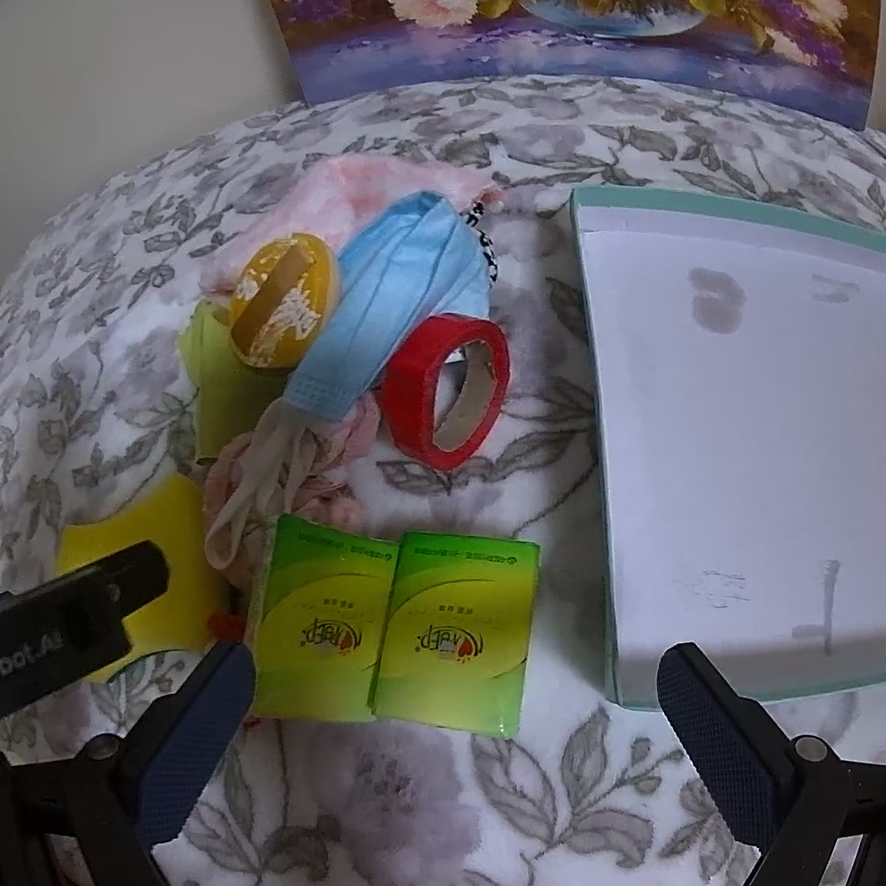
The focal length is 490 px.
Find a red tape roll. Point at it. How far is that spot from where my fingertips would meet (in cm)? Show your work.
Where the fingertips would meet: at (455, 635), depth ~ 12.9 cm
Red tape roll: at (410, 384), depth ~ 15.4 cm
Ahead = object depth - fingertip depth = 15.4 - 12.9 = 2.5 cm
Right of the fingertips ~ -1.4 cm
Down from the fingertips ~ -7.4 cm
Distance = sqrt(ahead**2 + right**2 + down**2) = sqrt(2.5**2 + (-1.4)**2 + (-7.4)**2) = 7.9 cm
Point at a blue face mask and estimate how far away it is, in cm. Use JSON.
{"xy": [414, 263], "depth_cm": 15.0}
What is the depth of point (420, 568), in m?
0.158
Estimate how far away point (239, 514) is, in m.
0.158
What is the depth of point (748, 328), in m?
0.188
